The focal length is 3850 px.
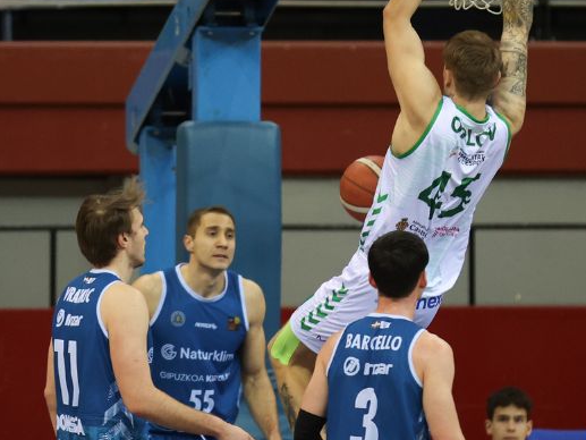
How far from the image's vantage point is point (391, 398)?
13.5 meters

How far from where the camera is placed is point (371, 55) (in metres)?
27.4

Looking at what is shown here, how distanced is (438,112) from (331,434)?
4.46ft

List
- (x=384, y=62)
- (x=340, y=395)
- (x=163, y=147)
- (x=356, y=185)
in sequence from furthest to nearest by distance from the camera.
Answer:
1. (x=384, y=62)
2. (x=163, y=147)
3. (x=356, y=185)
4. (x=340, y=395)

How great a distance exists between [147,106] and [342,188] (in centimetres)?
546

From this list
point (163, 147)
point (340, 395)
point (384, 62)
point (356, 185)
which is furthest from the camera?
point (384, 62)

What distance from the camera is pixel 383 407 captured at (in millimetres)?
13503

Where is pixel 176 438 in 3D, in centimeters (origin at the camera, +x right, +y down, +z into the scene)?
(-48, 90, 1597)

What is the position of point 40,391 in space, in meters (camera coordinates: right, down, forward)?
(-1.62, 1.10, 24.76)

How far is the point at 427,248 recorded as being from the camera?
1454 centimetres

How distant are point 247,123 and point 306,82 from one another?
9.43 m

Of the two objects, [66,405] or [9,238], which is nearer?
[66,405]

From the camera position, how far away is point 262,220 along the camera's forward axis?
18.0 meters

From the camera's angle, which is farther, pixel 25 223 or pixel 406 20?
pixel 25 223

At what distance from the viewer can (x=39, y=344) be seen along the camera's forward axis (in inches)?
973

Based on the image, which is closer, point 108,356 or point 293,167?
point 108,356

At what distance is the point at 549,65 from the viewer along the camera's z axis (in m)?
27.4

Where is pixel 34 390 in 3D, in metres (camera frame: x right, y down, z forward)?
(-1.65, 1.09, 24.69)

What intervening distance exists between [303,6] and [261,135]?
12.2m

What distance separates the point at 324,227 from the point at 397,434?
11.8 m

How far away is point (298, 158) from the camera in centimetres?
2752

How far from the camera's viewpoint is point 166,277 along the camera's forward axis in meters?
16.1

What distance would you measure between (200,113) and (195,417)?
12.0ft
